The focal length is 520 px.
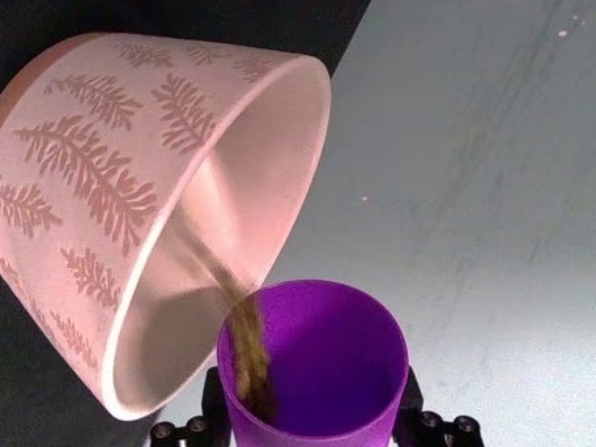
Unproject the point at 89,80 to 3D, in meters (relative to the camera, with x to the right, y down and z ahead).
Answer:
(-0.059, -0.041, 0.142)

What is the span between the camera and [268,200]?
236 mm

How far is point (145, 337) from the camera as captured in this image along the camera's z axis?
20.3 centimetres

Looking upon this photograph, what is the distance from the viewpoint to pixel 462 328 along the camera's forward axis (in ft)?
2.330

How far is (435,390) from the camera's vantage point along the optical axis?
714 millimetres

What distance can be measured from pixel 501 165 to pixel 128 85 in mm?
658

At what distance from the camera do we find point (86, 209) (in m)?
0.126

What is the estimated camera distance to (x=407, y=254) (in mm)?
728

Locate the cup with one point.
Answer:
(314, 391)

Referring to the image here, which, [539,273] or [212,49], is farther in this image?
[539,273]

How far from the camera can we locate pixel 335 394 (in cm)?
17.2

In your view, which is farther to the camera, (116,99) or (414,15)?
(414,15)

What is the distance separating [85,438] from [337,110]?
0.555 metres

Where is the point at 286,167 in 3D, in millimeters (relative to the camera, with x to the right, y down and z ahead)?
(-5, -25, 226)

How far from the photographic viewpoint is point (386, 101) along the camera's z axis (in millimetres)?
743

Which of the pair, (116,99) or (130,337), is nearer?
(116,99)

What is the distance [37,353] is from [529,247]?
62.9cm

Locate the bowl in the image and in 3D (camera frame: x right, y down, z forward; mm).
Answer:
(79,169), at (-56, -14, 129)

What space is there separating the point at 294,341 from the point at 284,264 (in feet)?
1.955
